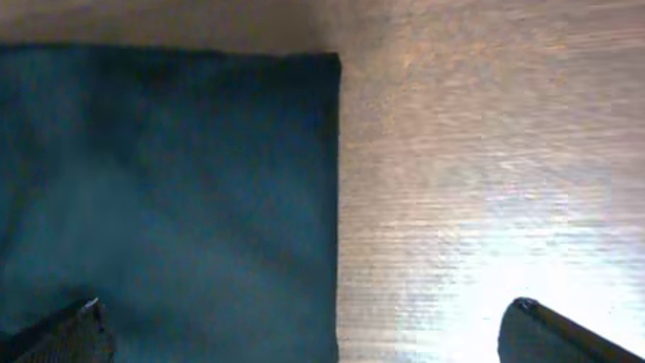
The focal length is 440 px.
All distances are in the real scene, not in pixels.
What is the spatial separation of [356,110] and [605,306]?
0.128 meters

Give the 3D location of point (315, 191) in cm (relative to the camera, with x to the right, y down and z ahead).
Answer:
(-0.3, 0.4, 18.4)

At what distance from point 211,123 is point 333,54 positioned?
0.193ft

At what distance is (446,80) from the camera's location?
0.176 metres

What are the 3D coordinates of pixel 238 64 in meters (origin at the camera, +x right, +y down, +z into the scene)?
(-0.036, -0.050, 0.183)

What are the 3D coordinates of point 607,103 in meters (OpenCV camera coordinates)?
(0.109, -0.030, 0.170)

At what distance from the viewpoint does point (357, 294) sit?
19.6 centimetres

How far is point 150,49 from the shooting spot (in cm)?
18.8

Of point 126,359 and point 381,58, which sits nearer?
point 381,58

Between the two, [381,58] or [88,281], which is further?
[88,281]

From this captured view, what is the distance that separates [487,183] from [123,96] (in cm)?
16.0

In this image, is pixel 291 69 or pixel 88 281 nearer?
pixel 291 69

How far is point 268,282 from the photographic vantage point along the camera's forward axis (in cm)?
19.2

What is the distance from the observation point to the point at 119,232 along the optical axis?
19.9cm

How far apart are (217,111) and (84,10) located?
0.080 meters

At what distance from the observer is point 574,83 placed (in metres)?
0.170

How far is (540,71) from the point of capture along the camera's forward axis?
171mm

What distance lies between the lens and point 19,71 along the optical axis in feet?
0.640

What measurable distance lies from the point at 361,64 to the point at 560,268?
116mm

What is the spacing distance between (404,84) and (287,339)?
0.121 meters

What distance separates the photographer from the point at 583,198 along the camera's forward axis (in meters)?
0.177
